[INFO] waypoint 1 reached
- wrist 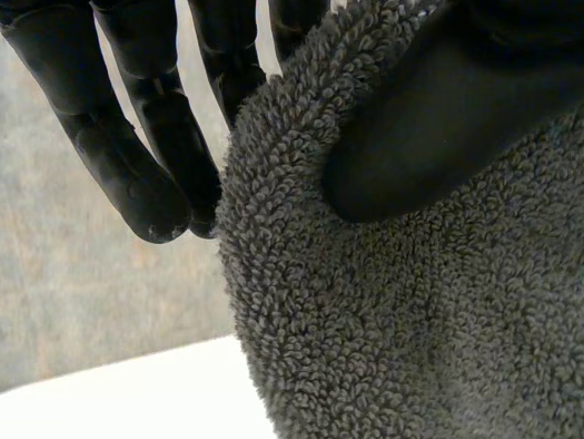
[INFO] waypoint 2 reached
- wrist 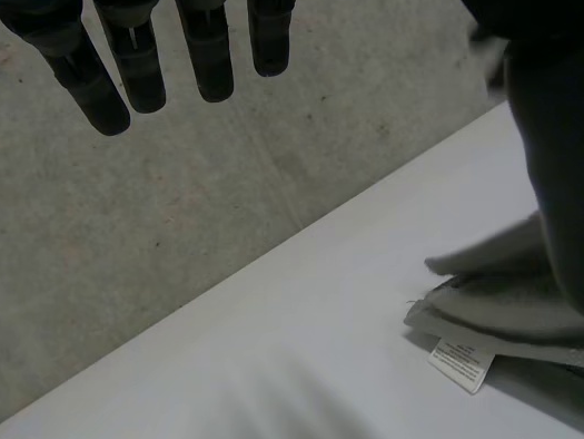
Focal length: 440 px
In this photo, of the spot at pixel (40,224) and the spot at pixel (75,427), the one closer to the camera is the spot at pixel (75,427).
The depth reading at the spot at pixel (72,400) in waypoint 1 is 520 mm.
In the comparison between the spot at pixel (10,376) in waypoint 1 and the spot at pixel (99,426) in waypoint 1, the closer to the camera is the spot at pixel (99,426) in waypoint 1.
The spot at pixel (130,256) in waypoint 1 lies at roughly 628 mm from the camera.
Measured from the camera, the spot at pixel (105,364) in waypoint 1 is 625 mm away.
